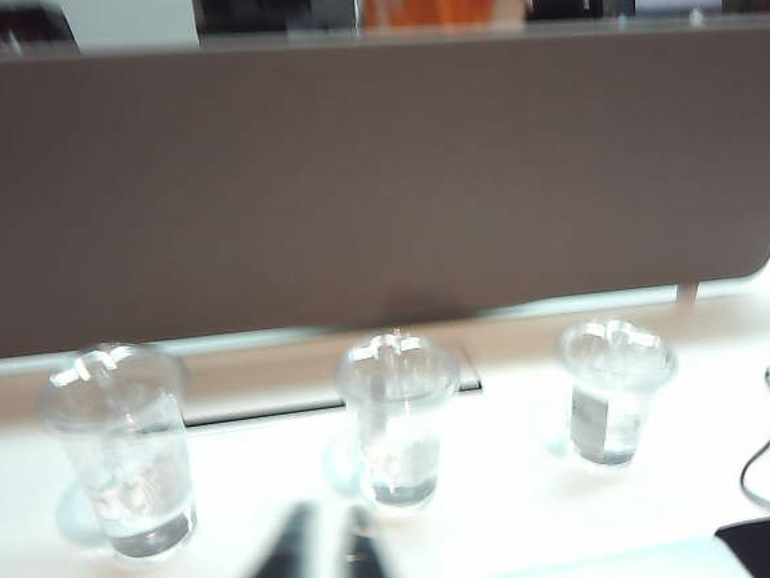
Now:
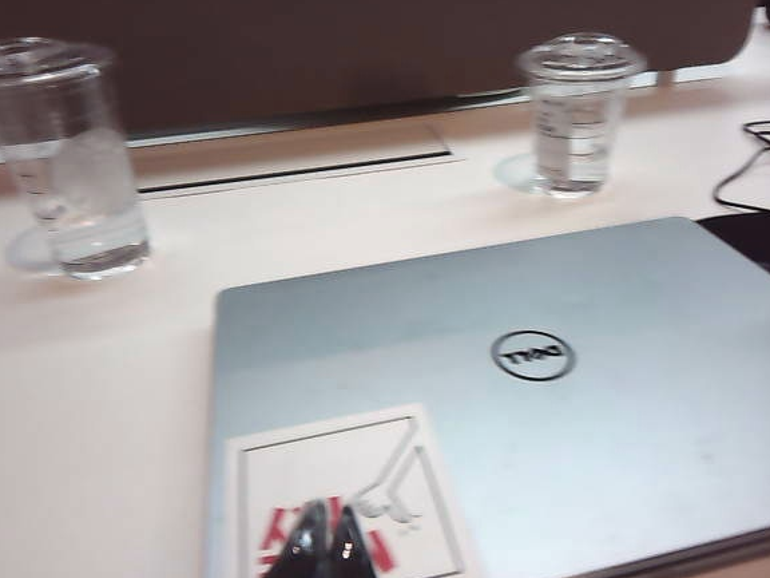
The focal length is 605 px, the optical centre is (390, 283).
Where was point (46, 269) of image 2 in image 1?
[97, 544]
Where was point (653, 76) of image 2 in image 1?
[673, 289]
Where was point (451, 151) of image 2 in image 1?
[482, 384]
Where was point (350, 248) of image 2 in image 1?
[392, 533]
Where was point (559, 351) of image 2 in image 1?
out of view
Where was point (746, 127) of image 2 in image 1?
[769, 374]
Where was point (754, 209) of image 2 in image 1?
out of view
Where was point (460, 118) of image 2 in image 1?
[490, 332]
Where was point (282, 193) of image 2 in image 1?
[322, 437]
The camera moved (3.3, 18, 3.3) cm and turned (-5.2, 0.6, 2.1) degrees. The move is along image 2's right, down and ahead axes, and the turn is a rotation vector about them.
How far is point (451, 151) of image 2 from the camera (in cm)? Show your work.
Same point in image 1: (482, 384)
Lens distortion: small
With the camera's turn undone = (482, 384) rotated by (5.2, -0.6, -2.1) degrees = (477, 325)
Shift in y = 325 - 151 = 174 px
Pixels from centre = 325 - 283 = 42 px
Depth = (focal length * move down - pixels from centre * move ahead) / shift = (605 * 18 - 42 * 3.3) / 174 = (10890 - 138.6) / 174 = 10751.4 / 174 = 61.8 cm
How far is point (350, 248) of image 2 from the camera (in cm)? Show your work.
Same point in image 1: (392, 533)
Lens distortion: small
With the camera's turn undone = (392, 533) rotated by (5.2, -0.6, -2.1) degrees = (394, 471)
Shift in y = 471 - 248 = 223 px
Pixels from centre = 471 - 283 = 188 px
Depth = (focal length * move down - pixels from centre * move ahead) / shift = (605 * 18 - 188 * 3.3) / 223 = (10890 - 620.4) / 223 = 10269.6 / 223 = 46.1 cm
